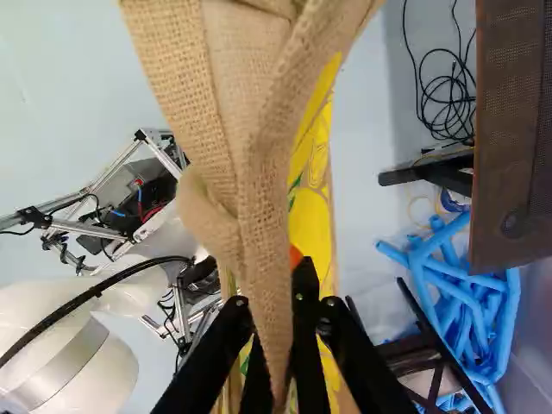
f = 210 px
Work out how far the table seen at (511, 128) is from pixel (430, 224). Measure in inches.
34.8
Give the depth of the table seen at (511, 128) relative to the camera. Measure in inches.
16.1
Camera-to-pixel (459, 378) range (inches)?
32.5
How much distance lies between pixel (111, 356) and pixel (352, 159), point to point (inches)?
43.5
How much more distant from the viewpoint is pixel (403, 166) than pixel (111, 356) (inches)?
30.7
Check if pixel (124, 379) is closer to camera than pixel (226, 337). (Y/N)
N
